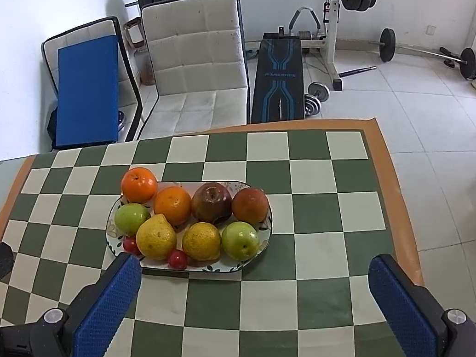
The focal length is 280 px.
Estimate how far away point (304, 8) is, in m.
1.826
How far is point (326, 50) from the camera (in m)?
1.952
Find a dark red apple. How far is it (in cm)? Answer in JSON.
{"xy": [210, 202], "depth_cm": 41.2}
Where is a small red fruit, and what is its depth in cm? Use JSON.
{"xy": [177, 257], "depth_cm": 37.6}
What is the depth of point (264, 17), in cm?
194.8
